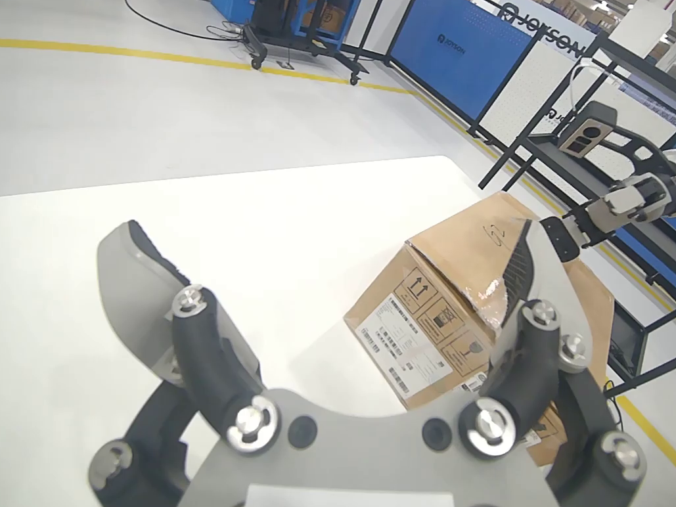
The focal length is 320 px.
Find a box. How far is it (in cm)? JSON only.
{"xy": [440, 295], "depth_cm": 30.4}
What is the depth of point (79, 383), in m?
0.248
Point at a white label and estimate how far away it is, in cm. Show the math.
Location: (393, 339)
Edges: (372, 313), (428, 386)
Span in pixels = √((428 − 372)² + (386 − 313)²) = 92 px
True span ≈ 9.8 cm
Distance = focal length × true span / span in pixels = 320 × 9.8 / 92 = 34.1 cm
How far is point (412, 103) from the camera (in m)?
3.254
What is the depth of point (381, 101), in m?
2.925
